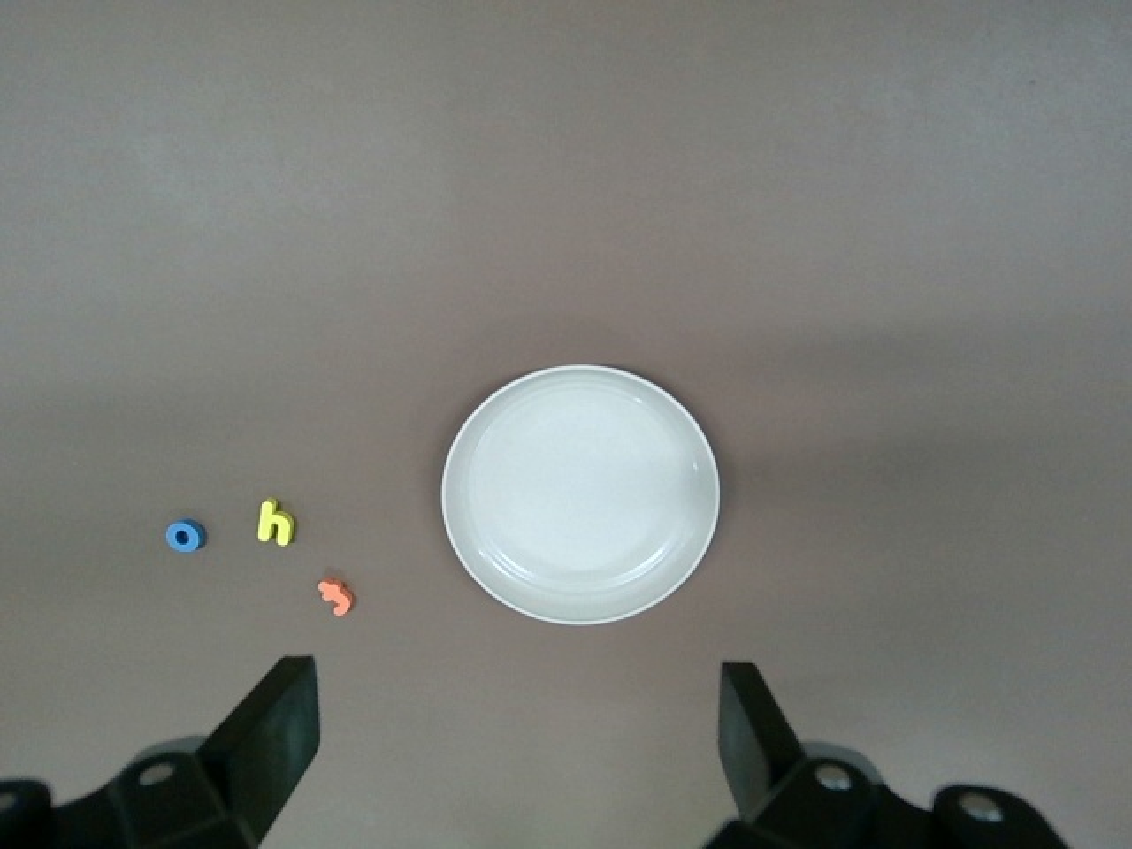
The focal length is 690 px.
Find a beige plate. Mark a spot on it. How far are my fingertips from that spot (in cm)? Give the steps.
Where the fingertips would meet: pixel (525, 676), depth ≈ 16.4 cm
Beige plate: pixel (579, 496), depth ≈ 50.9 cm
Ahead = object depth - fingertip depth = 50.9 - 16.4 = 34.5 cm
Right of the fingertips ≈ 1.7 cm
Down from the fingertips ≈ -0.9 cm
Straight-line distance = sqrt(ahead^2 + right^2 + down^2) = sqrt(34.5^2 + 1.7^2 + (-0.9)^2) = 34.6 cm
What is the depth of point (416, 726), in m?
0.572
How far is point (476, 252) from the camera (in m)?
0.465
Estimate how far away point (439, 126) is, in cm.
44.4
